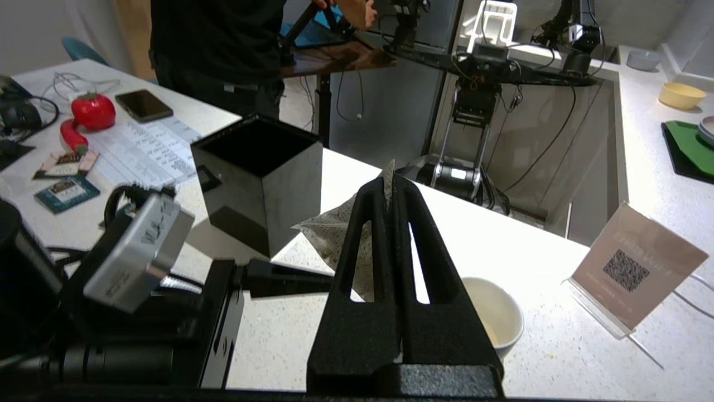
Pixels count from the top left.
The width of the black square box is 19 cm.
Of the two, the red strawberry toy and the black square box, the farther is the red strawberry toy.
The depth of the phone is 87 cm.
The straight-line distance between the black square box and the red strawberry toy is 56 cm.
